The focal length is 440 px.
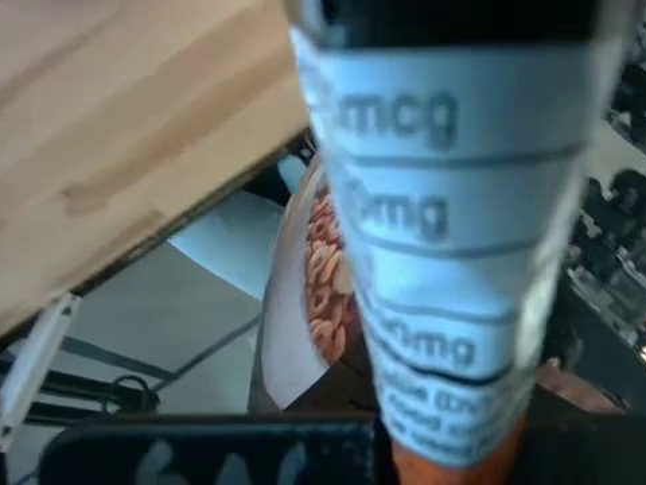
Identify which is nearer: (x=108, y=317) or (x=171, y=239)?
(x=171, y=239)

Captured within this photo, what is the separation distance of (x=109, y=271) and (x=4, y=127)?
0.18 m

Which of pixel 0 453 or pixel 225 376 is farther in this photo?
pixel 225 376

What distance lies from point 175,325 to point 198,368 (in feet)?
1.52

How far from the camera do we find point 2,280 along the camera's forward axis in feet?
1.44

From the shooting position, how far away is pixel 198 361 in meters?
2.35

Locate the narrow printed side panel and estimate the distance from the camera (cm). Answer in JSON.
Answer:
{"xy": [438, 231], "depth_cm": 5.0}

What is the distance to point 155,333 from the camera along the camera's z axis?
2.02 metres

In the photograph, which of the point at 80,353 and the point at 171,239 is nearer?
the point at 171,239

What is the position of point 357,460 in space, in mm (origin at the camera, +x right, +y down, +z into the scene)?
(3, 18, 35)

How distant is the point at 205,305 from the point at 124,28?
1808 mm

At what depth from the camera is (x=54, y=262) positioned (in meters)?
0.45

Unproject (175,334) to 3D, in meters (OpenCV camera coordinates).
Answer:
(-0.676, 0.429, 2.093)

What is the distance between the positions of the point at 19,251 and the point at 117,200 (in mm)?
95

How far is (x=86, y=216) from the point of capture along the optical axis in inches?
16.84

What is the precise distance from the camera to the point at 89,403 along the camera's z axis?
635 mm

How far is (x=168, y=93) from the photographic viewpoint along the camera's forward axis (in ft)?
1.24

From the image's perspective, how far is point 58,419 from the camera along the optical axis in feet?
2.04
